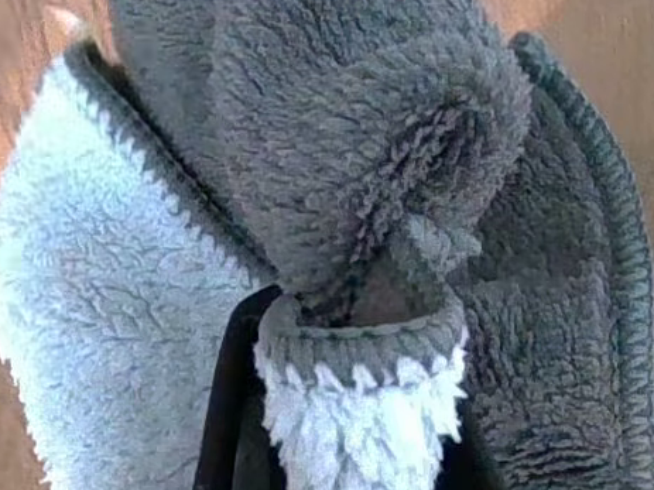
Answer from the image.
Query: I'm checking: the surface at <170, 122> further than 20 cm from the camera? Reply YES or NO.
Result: NO
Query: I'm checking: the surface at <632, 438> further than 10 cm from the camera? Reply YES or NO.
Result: YES
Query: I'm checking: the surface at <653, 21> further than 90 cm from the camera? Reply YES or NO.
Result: NO
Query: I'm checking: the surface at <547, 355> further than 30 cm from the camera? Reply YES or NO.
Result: NO
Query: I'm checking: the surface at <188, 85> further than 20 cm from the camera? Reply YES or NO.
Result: NO
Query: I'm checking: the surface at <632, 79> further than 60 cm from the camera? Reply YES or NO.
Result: NO
